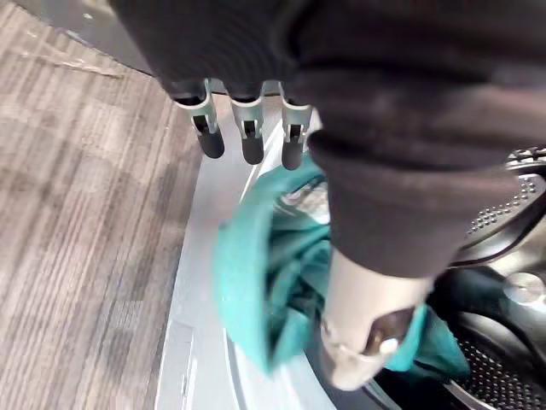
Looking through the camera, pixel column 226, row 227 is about 0.171 m away.
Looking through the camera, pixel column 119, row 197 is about 0.415 m away.
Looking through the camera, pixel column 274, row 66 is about 0.065 m away.
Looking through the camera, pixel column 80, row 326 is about 0.356 m away.
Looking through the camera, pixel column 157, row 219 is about 0.446 m away.
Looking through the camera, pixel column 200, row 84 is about 0.107 m away.
